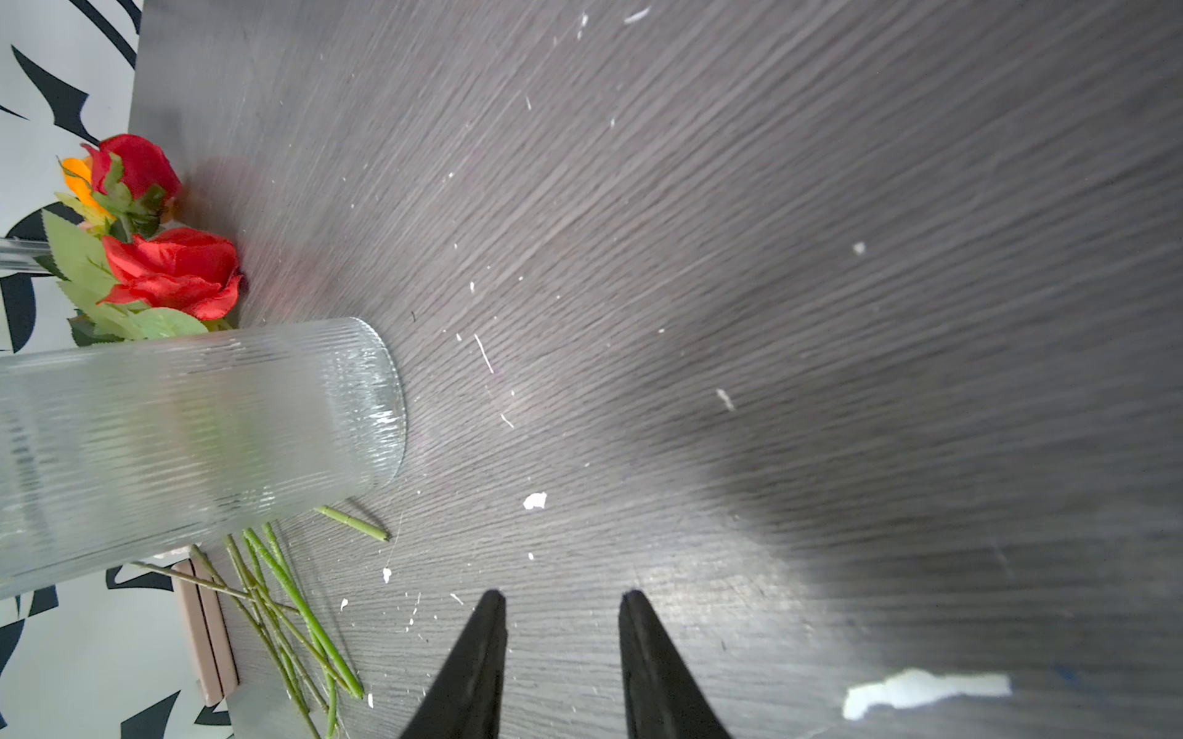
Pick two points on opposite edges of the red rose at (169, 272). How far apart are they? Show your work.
Physical span ~ 5.5 cm
Edge pixels: (163, 306), (177, 228)
Span in the image = sqrt((177 - 163)**2 + (306 - 228)**2) = 79 px
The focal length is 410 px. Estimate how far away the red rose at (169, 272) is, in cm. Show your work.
Distance = focal length * physical span / span in the image = 410 * 5.5 / 79 = 28.5 cm
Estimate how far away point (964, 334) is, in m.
0.078
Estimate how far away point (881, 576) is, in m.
0.091
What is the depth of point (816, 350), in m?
0.093
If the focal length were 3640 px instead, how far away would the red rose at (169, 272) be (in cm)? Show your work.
Distance = focal length * physical span / span in the image = 3640 * 5.5 / 79 = 253.4 cm
